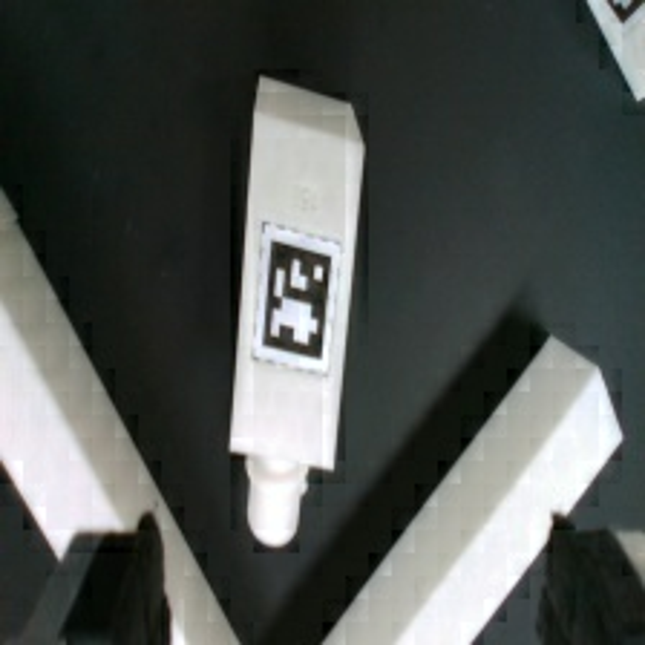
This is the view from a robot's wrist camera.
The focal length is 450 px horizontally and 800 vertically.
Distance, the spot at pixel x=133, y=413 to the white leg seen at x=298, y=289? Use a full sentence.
A straight line from the spot at pixel x=133, y=413 to the white leg seen at x=298, y=289 would be 0.078 m long.

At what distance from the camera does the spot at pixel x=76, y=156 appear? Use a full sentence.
The range from the camera to the spot at pixel x=76, y=156 is 0.166 m.

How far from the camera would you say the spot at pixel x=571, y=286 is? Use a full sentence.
The camera is separated from the spot at pixel x=571, y=286 by 0.196 m.

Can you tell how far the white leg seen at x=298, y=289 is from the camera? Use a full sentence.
Along the camera's viewing axis, the white leg seen at x=298, y=289 is 0.148 m out.

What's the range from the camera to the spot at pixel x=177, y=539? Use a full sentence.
The depth of the spot at pixel x=177, y=539 is 0.182 m.

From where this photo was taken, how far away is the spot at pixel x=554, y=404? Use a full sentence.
Measured from the camera, the spot at pixel x=554, y=404 is 0.174 m away.

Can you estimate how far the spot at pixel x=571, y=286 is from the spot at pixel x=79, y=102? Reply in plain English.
Straight-line distance, the spot at pixel x=79, y=102 to the spot at pixel x=571, y=286: 0.200 m.

